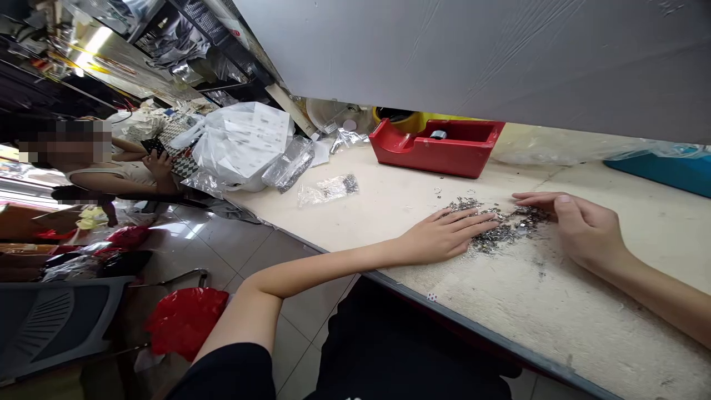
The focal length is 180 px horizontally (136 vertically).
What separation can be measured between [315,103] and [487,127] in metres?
0.391

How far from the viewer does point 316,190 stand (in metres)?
0.425

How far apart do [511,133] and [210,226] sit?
7.739ft

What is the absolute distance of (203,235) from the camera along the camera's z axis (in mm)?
1757

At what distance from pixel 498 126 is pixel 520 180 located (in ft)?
0.433

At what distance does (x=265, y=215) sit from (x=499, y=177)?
1.700 ft

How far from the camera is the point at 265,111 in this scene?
15.43 inches

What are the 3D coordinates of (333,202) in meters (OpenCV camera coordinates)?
(-0.059, 0.007, 0.397)

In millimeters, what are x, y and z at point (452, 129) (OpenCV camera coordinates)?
(149, -149, 282)

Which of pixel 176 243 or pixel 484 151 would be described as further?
pixel 176 243

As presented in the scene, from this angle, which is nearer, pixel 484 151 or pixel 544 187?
pixel 484 151

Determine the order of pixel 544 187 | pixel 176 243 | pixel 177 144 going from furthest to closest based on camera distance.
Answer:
pixel 176 243, pixel 177 144, pixel 544 187

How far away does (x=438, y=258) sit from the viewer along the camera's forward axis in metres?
0.255

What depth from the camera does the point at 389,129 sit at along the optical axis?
342 millimetres

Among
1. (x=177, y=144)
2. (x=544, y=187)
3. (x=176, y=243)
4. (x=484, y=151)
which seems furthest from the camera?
(x=176, y=243)

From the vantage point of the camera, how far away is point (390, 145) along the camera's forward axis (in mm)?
345

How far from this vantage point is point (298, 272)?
25.5 cm

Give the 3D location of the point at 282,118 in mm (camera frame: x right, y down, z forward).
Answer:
(-184, -254, 414)

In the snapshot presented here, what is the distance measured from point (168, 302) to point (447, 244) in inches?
73.12

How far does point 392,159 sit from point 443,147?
0.380 ft

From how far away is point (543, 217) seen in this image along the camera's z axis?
10.18 inches

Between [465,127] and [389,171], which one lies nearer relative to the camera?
[465,127]

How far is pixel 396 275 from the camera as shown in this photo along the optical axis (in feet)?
0.922
